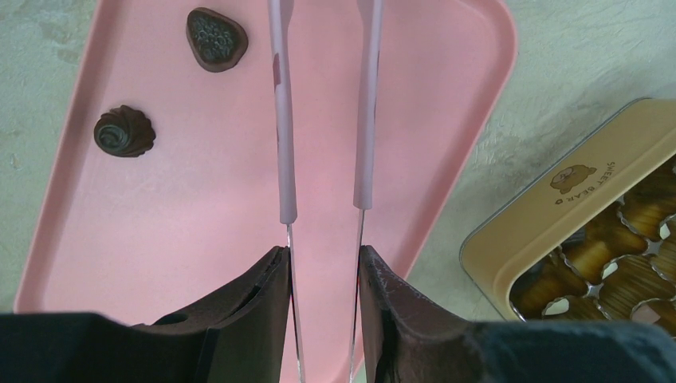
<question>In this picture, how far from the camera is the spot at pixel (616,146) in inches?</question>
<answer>8.5</answer>
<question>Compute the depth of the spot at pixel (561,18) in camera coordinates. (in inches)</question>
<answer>8.5</answer>
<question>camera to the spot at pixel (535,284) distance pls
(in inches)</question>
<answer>9.2</answer>
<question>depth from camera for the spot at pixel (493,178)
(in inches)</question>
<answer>9.4</answer>
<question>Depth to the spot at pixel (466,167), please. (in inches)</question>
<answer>9.2</answer>
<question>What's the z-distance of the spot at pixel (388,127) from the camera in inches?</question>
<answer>8.6</answer>
